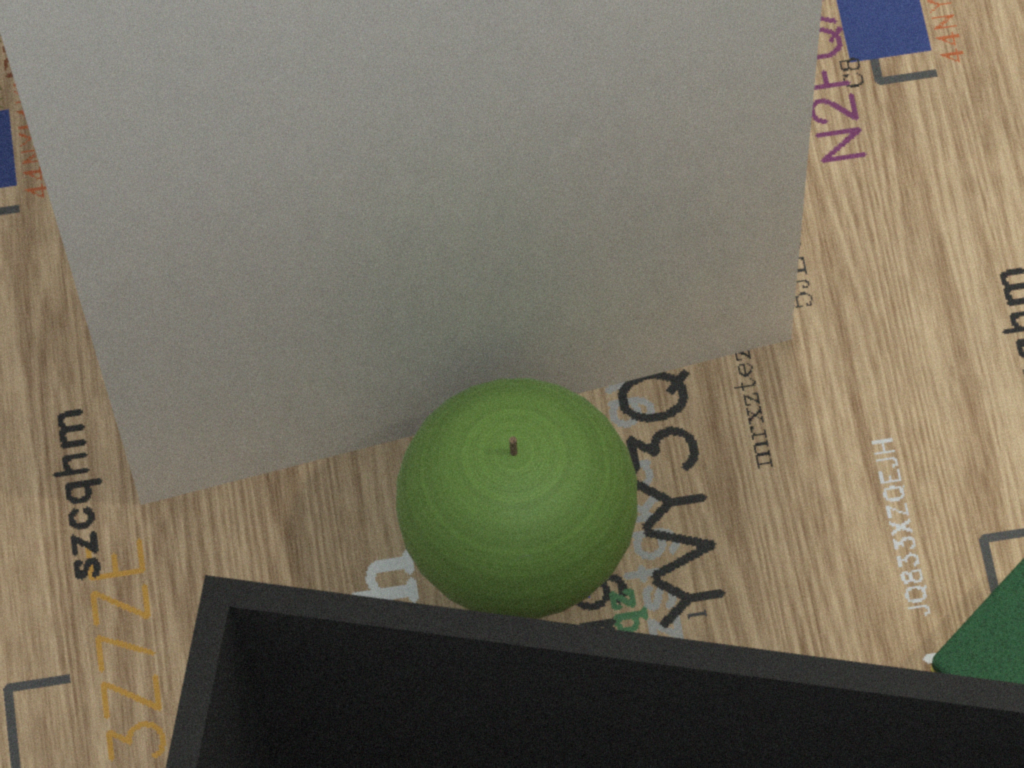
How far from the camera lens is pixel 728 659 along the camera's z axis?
3.375ft

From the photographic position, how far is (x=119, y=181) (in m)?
1.093

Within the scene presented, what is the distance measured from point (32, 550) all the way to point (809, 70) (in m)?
0.337

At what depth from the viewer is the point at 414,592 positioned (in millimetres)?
1279

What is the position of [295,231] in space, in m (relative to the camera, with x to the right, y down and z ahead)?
(-0.068, -0.048, 1.149)

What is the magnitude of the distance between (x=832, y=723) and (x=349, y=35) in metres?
0.241

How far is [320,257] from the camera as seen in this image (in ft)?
3.834

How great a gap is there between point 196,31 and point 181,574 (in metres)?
0.304

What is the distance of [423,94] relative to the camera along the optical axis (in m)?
1.095

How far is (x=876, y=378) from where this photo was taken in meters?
1.309

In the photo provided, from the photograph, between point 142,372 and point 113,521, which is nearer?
point 142,372

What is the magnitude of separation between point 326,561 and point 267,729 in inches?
6.36

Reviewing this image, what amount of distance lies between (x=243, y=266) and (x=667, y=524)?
207mm

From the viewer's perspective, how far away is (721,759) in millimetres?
1091

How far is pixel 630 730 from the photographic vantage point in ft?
3.546

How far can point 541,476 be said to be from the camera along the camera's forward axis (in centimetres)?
121.5

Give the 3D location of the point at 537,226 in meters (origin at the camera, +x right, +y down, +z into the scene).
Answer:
(0.008, -0.051, 1.189)

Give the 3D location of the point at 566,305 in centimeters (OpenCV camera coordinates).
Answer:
(1.8, -2.7, 124.5)

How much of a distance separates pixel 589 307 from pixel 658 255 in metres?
0.035
